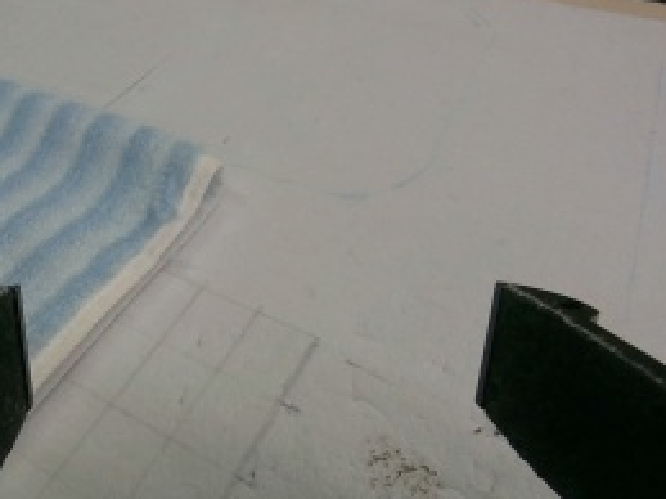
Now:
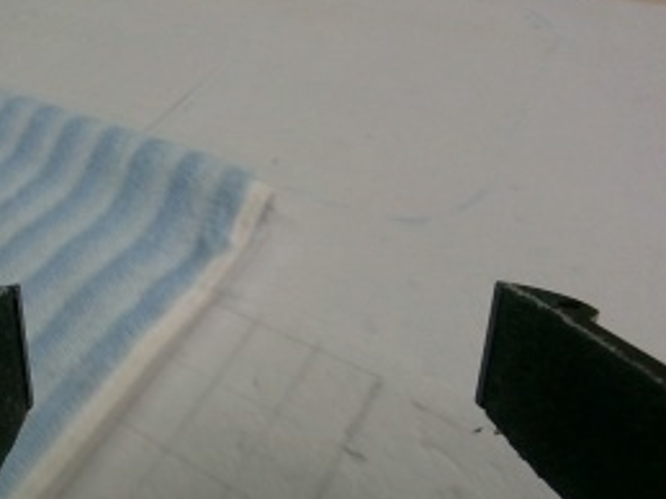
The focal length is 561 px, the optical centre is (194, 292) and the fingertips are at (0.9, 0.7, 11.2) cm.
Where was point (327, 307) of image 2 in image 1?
[270, 273]
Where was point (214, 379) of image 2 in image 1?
[159, 338]
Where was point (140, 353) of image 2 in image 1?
[87, 314]
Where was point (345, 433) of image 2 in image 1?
[282, 388]
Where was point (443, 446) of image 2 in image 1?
[372, 399]
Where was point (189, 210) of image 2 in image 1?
[140, 182]
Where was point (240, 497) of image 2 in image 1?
[180, 447]
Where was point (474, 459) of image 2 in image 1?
[400, 409]
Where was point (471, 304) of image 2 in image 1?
[405, 274]
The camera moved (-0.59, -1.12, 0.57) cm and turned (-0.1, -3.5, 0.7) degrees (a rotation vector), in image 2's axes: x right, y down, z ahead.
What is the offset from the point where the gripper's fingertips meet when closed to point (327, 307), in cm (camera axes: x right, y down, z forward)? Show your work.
Match in image 1: (270, 273)
Lens distortion: small
With the camera's turn undone = (270, 273) rotated by (0.1, 3.5, -0.7) degrees = (305, 271)
Shift in y = 271 - 307 = -36 px
Pixels from centre = 271 - 292 = -21 px
Depth = (focal length * move down - pixels from centre * move ahead) / shift = (561 * (-1.12) - (-21) * 0.57) / (-36) = (-628.32 - (-11.97)) / (-36) = -616.35 / (-36) = 17.1 cm
Right of the camera = (x - centre x) * depth / focal length = (327 - 194) * 17.1 / 561 = 4.1 cm
Down from the camera = (y - centre y) * depth / focal length = (307 - 292) * 17.1 / 561 = 0.5 cm
Offset = (right, down, depth) - fingertips = (4.1, 0.5, 17.1) - (0.9, 0.7, 11.2) = (3.2, -0.2, 5.9) cm
Between the fingers? no
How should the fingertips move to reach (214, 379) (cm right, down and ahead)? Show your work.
Match in image 1: (159, 338)
Lens distortion: small
With the camera's turn undone = (159, 338) rotated by (0.1, 3.5, -0.7) degrees = (194, 337)
Shift in y = 337 - 379 = -42 px
Pixels from centre = 337 - 292 = 45 px
Depth = (focal length * move down - pixels from centre * move ahead) / shift = (561 * (-1.12) - 45 * 0.57) / (-42) = (-628.32 - 25.65) / (-42) = -653.97 / (-42) = 15.6 cm
Right of the camera = (x - centre x) * depth / focal length = (214 - 194) * 15.6 / 561 = 0.6 cm
Down from the camera = (y - centre y) * depth / focal length = (379 - 292) * 15.6 / 561 = 2.4 cm
Offset = (right, down, depth) - fingertips = (0.6, 2.4, 15.6) - (0.9, 0.7, 11.2) = (-0.3, 1.7, 4.4) cm
Between the fingers? no
